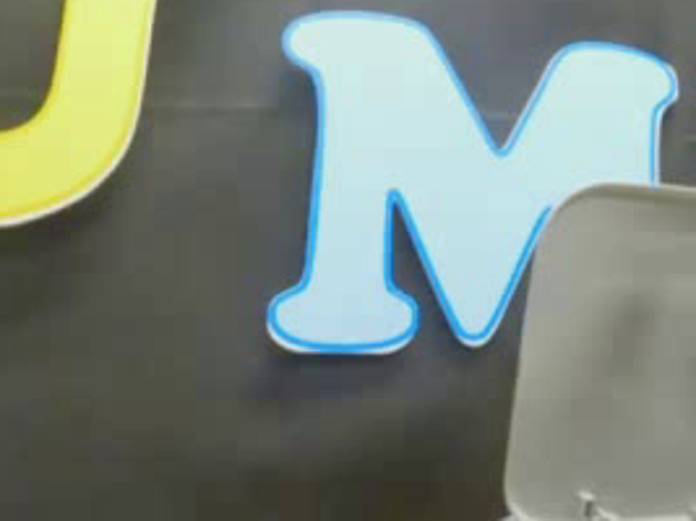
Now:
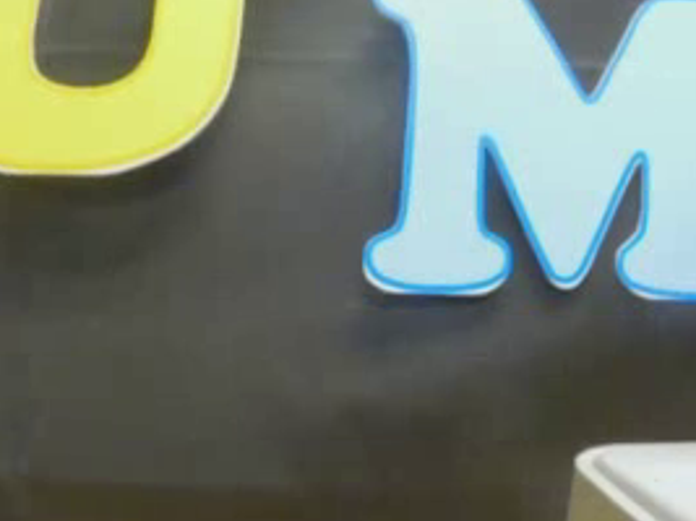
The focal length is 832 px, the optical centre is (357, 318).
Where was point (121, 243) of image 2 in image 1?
[19, 295]
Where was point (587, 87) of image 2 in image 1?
[499, 138]
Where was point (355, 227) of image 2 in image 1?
[259, 283]
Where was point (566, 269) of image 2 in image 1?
[475, 327]
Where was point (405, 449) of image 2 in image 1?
[310, 507]
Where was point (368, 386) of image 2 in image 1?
[272, 444]
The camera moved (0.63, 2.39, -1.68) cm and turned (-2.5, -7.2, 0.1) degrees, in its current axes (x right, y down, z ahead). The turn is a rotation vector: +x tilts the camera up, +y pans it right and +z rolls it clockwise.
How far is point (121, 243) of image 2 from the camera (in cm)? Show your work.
Same point in image 1: (19, 295)
Lens distortion: too large to triangulate
Estimated depth ≈ 69.5 cm
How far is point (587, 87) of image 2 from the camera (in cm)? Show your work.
Same point in image 1: (499, 138)
Lens distortion: too large to triangulate
Estimated depth ≈ 71.4 cm
